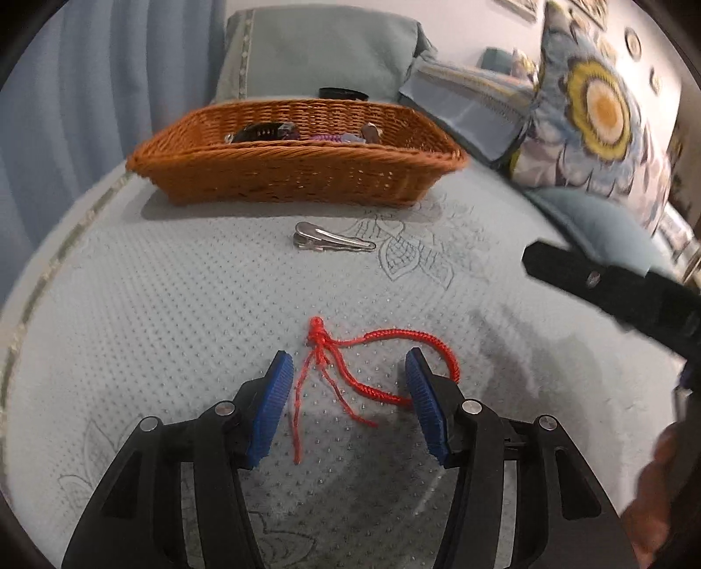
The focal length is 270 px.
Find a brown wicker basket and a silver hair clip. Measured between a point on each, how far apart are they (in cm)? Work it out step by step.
Brown wicker basket: at (298, 171), depth ≈ 18.5 cm
Silver hair clip: at (331, 238), depth ≈ 18.0 cm
Difference in the image plane ≈ 5.9 cm
Depth difference = 18.5 - 18.0 = 0.5 cm
Total distance = √(difference in the image plane² + depth difference²) = √(5.9² + 0.5²) = 5.9 cm
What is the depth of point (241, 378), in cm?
11.7
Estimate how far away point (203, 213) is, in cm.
20.0
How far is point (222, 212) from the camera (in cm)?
20.3
